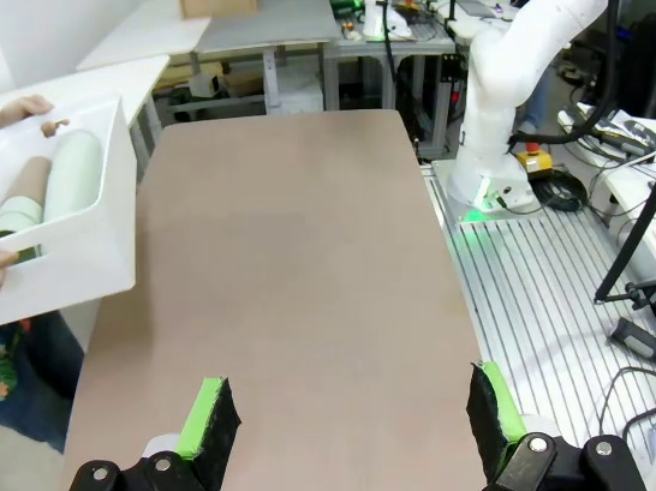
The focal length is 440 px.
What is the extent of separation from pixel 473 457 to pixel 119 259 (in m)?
0.489

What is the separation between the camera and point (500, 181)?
0.955 m

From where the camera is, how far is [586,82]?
10.360 feet

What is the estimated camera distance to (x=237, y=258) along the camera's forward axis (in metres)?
0.728

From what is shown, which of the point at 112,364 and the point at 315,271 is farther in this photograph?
the point at 315,271

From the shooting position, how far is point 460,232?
95.0 cm

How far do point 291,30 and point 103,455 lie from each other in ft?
5.835

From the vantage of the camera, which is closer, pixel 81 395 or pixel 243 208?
pixel 81 395

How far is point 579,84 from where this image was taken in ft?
10.830

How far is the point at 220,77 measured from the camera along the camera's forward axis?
2.093m

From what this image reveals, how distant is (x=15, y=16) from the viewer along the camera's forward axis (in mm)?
1370

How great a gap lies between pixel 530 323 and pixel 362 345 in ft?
1.274

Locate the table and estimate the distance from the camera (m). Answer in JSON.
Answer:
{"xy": [293, 280], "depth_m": 0.693}

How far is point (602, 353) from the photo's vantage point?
28.31 inches

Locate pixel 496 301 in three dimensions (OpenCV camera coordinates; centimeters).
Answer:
(33.5, 11.0, 81.6)

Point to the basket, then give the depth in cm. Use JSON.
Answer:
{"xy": [53, 250], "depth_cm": 40.4}

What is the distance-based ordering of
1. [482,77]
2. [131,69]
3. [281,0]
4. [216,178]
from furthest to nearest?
[281,0] → [131,69] → [216,178] → [482,77]

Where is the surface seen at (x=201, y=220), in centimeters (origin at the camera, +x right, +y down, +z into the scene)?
(-23.8, -4.8, 79.7)

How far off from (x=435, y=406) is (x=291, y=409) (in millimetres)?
190
